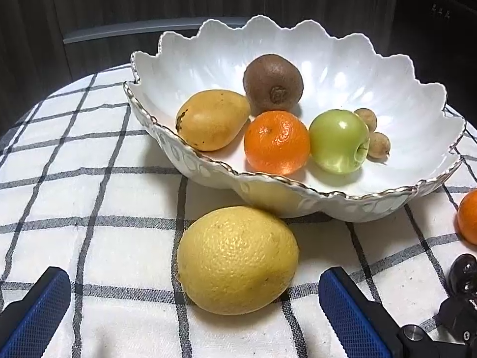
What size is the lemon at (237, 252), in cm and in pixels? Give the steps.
True span ≈ 5.1 cm
Opposite edges: (237, 206), (237, 314)
Span in pixels = 314 − 206 = 108 px
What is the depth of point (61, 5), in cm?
68.6
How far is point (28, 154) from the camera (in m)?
0.261
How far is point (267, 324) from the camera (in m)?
0.148
